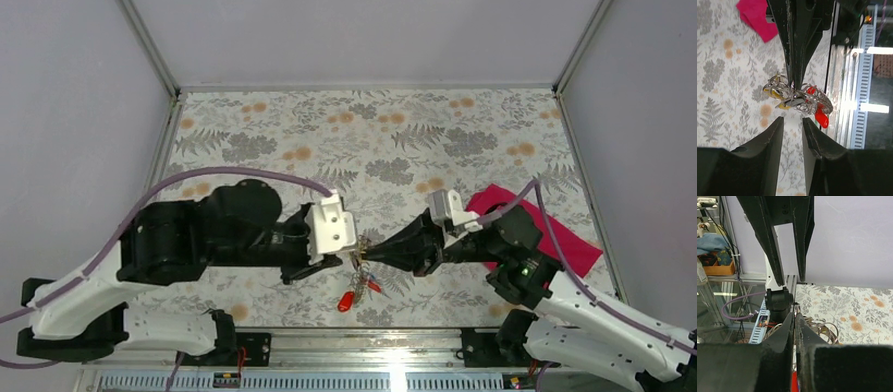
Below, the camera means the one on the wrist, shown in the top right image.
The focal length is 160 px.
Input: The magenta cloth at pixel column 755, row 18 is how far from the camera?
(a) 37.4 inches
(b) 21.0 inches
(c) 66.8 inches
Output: (b)
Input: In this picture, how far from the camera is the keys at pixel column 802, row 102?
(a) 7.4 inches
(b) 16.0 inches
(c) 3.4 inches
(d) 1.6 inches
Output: (a)
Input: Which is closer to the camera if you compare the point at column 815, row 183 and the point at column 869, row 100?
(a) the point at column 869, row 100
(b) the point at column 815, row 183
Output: (b)
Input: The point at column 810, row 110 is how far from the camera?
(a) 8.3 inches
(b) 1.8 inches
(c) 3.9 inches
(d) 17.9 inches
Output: (a)
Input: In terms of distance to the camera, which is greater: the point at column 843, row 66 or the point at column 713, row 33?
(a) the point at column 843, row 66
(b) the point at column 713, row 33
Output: (b)
